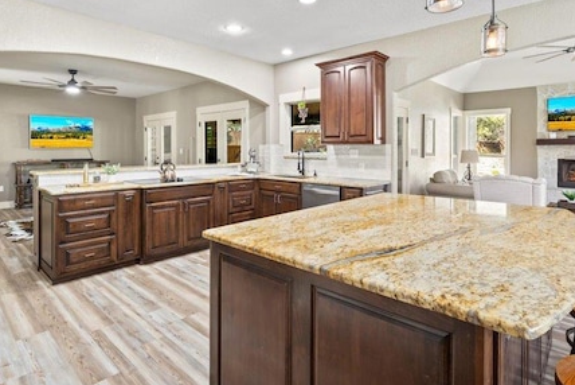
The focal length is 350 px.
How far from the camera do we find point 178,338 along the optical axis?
2.49m

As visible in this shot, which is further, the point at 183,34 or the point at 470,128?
the point at 470,128

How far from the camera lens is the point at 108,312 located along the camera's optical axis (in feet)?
9.41

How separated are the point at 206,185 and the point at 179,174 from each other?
2.78ft

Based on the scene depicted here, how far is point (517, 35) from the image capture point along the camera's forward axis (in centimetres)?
316

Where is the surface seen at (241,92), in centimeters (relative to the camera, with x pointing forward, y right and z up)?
(520, -70, 155)

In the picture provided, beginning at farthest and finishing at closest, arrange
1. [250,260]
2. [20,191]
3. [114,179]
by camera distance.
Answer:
[20,191] → [114,179] → [250,260]

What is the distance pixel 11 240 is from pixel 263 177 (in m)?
3.61

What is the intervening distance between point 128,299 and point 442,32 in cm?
413

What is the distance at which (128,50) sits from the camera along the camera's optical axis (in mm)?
3849

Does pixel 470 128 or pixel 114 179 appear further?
pixel 470 128

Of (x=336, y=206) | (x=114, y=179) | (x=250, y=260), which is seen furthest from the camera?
(x=114, y=179)

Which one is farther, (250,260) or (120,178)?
(120,178)

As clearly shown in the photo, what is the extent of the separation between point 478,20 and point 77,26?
4.14 meters

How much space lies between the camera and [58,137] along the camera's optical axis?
27.0 feet

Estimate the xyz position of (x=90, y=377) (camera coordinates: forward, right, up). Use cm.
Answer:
(211, -110, -103)

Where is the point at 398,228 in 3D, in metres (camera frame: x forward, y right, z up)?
(1.67, 0.53, -0.16)

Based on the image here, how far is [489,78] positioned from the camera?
738 cm

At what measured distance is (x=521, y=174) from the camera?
296 inches

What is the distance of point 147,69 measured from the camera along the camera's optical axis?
19.5 ft

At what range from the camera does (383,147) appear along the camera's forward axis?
14.4 feet

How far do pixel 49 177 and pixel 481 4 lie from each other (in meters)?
4.81

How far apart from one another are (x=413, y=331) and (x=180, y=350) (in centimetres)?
181
